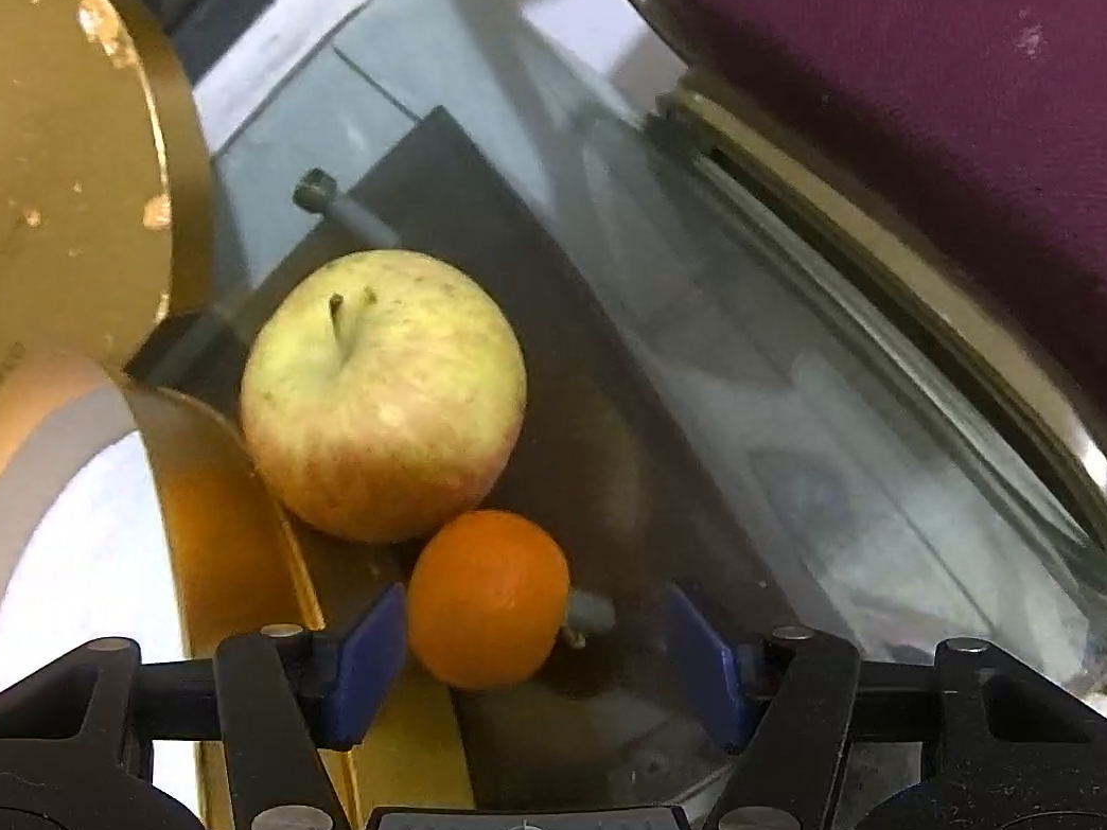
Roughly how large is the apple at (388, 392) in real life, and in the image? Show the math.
Real size ~ 7.2 cm
Edge pixels: (292, 511), (477, 284)
Apparent size = sqrt((477 - 292)**2 + (511 - 284)**2) = 293 px
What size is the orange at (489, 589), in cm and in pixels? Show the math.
Real size ~ 4.2 cm
Edge pixels: (457, 687), (515, 515)
Apparent size = sqrt((515 - 457)**2 + (687 - 515)**2) = 182 px
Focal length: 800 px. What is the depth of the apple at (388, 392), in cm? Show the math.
Depth = focal length * real size / apparent size = 800 * 7.2 / 293 = 19.7 cm
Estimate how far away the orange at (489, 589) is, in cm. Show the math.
Depth = focal length * real size / apparent size = 800 * 4.2 / 182 = 18.5 cm
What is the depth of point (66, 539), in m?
0.328
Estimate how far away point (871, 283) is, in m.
0.236
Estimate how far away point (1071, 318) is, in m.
0.169
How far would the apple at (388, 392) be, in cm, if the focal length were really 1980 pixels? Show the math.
Depth = focal length * real size / apparent size = 1980 * 7.2 / 293 = 48.7 cm
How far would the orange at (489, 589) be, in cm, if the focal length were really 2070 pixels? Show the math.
Depth = focal length * real size / apparent size = 2070 * 4.2 / 182 = 47.8 cm
